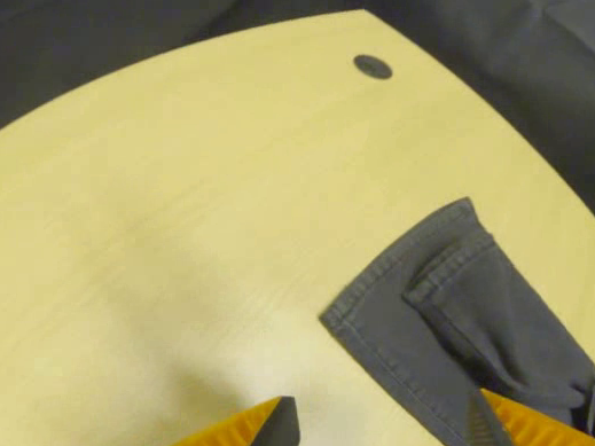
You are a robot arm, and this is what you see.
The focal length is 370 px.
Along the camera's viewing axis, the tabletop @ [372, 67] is 42.8 cm out.
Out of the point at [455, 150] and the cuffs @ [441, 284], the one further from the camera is the point at [455, 150].
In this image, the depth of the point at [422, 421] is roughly 22.4 cm.
